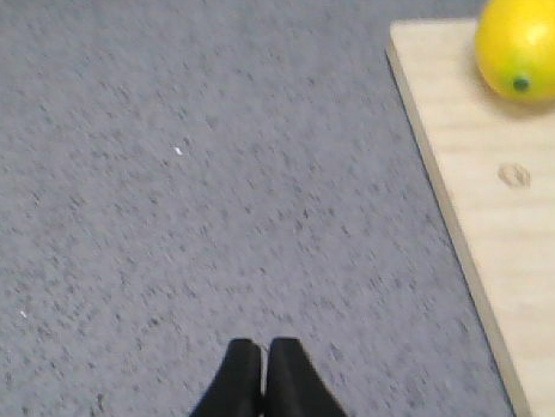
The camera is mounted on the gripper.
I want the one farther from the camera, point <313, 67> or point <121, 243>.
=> point <313, 67>
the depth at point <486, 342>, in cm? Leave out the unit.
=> 28.7
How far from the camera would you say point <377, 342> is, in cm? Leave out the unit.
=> 28.4
